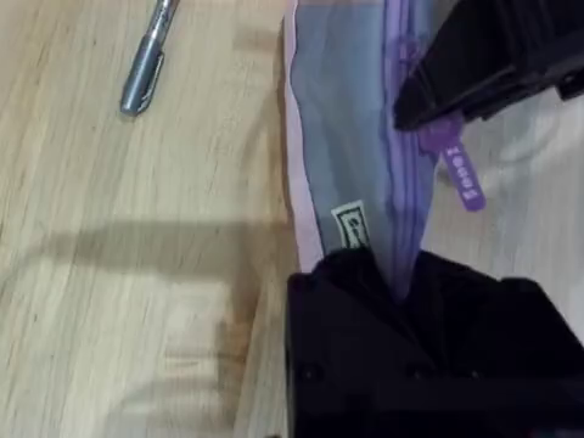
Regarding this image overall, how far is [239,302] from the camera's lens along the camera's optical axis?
0.25 meters

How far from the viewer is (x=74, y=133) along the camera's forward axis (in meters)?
0.25

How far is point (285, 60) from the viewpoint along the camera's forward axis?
0.863 feet

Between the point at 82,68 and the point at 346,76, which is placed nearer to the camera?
the point at 346,76

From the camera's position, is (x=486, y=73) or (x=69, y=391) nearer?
(x=486, y=73)

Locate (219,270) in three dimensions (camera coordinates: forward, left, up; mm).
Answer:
(255, 42, -30)

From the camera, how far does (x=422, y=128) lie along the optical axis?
183mm

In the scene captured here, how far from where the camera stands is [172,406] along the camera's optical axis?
241mm

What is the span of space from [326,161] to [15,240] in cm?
17.5

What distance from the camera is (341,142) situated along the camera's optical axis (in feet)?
0.66

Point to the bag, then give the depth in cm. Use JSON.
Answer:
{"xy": [343, 122], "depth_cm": 20.0}

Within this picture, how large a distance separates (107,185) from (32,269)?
0.200 feet

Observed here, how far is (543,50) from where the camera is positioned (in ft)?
0.35

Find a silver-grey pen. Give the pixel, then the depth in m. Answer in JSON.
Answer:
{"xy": [147, 60], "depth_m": 0.255}

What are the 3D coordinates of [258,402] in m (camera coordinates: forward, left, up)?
(0.249, 0.019, -0.104)

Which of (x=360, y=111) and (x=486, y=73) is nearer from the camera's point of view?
(x=486, y=73)

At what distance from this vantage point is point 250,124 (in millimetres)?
268

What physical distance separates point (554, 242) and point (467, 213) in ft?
0.20

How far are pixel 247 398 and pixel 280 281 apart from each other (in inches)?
2.68
